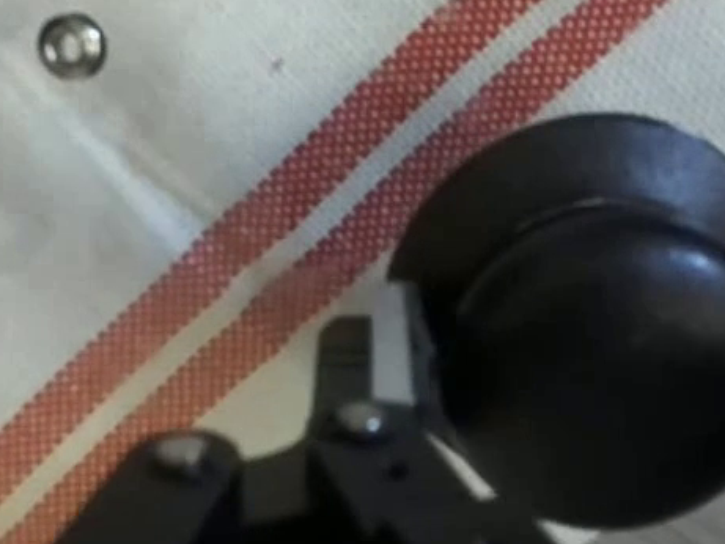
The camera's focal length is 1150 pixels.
Q: What's nearer the camera in this picture, point x=349, y=16 or point x=430, y=458?
A: point x=430, y=458
Q: What's the depth to point x=36, y=198 (inches)?
A: 7.3 inches
Q: How much distance separates the camera from point x=714, y=242 (inches)?
A: 5.8 inches
Q: I want to know how far point x=714, y=269 is from the camera. (in inches)
A: 5.7 inches
Q: distance from camera to point x=573, y=65 (inches)?
A: 7.1 inches
Q: Depth to point x=220, y=93, please. (in inches)
A: 7.1 inches
